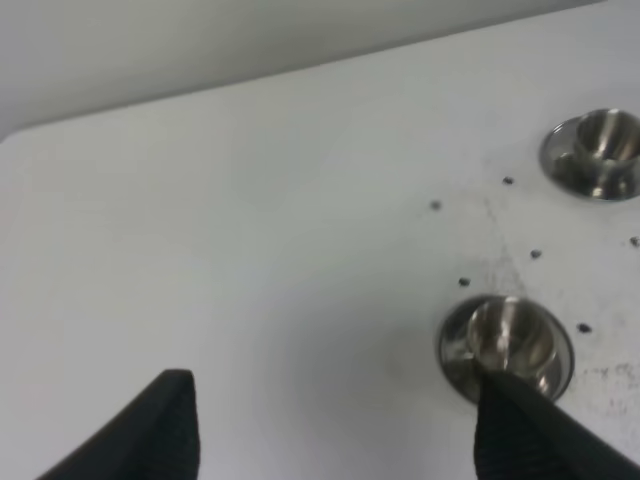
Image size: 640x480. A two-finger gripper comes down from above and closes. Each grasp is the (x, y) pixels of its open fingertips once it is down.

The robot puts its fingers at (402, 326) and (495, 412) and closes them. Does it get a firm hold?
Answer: No

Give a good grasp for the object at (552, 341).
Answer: [[495, 291], [518, 400]]

